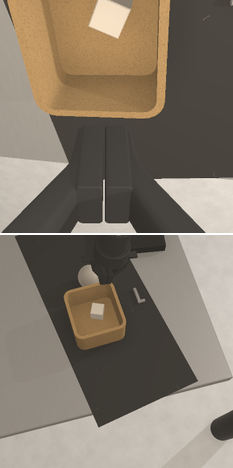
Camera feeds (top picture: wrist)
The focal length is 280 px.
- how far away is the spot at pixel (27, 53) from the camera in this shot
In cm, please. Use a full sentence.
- The camera's distance to the spot at pixel (27, 53) comes out to 22.3 centimetres.
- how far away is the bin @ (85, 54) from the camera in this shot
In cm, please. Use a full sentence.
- The camera's distance to the bin @ (85, 54) comes out to 29.1 centimetres.
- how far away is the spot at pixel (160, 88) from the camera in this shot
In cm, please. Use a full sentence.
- The camera's distance to the spot at pixel (160, 88) comes out to 23.0 centimetres.
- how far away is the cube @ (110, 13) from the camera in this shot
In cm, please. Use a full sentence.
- The camera's distance to the cube @ (110, 13) comes out to 23.1 centimetres.
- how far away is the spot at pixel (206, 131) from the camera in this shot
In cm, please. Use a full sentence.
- The camera's distance to the spot at pixel (206, 131) comes out to 34.1 centimetres.
